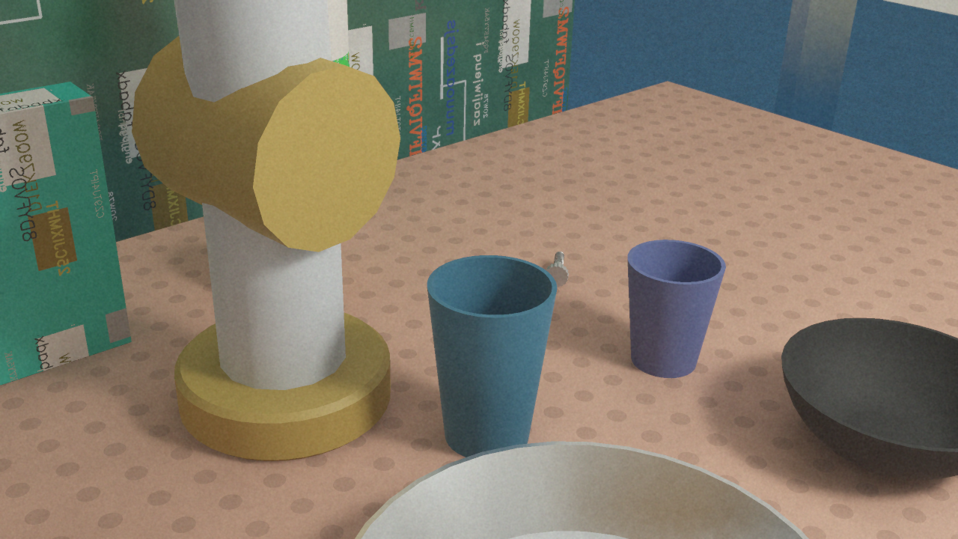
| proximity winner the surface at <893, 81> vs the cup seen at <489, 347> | the cup seen at <489, 347> |
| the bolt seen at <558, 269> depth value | 32.0 in |
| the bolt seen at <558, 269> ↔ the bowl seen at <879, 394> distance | 10.1 in |
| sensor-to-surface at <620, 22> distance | 173.7 in |
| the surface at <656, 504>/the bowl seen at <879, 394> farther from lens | the bowl seen at <879, 394> |
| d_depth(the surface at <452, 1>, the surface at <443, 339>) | 26.8 in |
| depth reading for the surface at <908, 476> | 23.2 in |
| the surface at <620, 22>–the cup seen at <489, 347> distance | 159.2 in |
